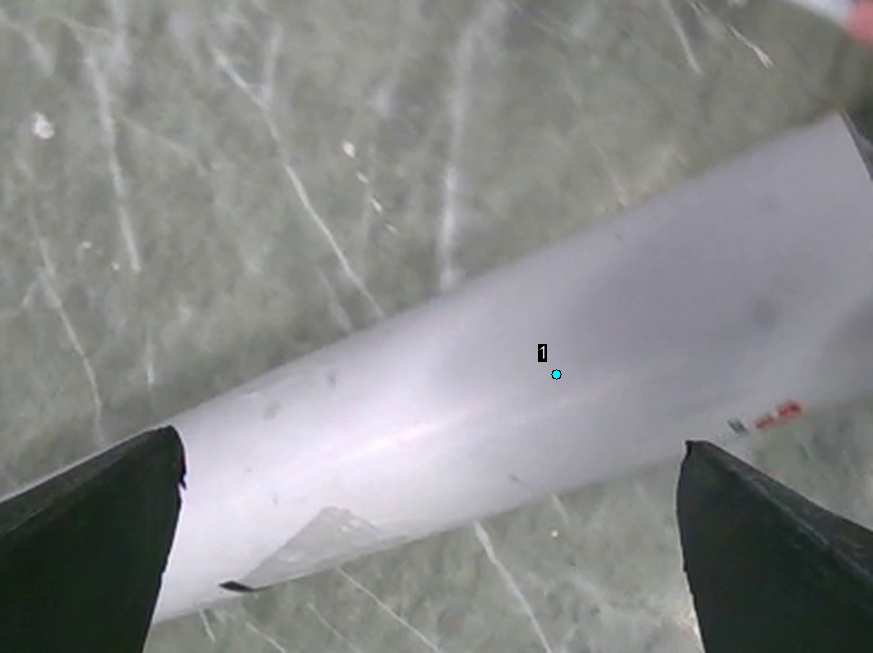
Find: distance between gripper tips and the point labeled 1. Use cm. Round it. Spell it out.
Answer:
seven centimetres
